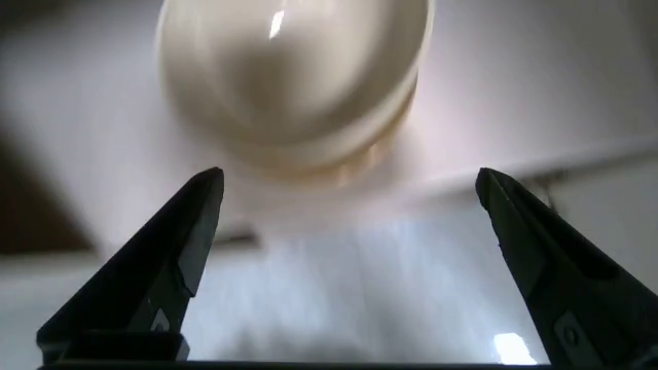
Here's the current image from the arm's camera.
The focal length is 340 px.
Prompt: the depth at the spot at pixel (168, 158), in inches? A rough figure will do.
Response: Estimated at 11 in.

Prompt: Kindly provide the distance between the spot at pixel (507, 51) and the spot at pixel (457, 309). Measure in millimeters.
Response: ~457 mm

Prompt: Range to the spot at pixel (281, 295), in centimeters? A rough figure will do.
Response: 63 cm from the camera.

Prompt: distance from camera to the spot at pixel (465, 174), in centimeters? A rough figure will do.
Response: 21 cm, roughly.

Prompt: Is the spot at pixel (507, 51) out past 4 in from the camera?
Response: Yes.

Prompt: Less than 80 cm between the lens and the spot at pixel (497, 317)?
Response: Yes.

